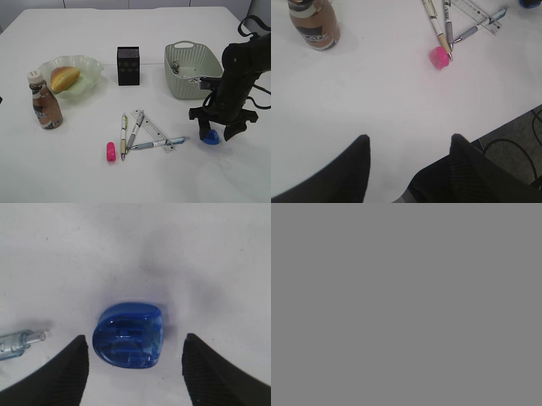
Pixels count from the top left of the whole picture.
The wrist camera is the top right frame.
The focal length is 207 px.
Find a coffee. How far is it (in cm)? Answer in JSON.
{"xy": [313, 23], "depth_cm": 26.4}
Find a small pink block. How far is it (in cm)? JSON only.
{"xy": [438, 57], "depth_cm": 36.0}
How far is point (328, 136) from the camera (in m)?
0.343
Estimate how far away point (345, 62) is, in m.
0.360
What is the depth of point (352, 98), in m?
0.357
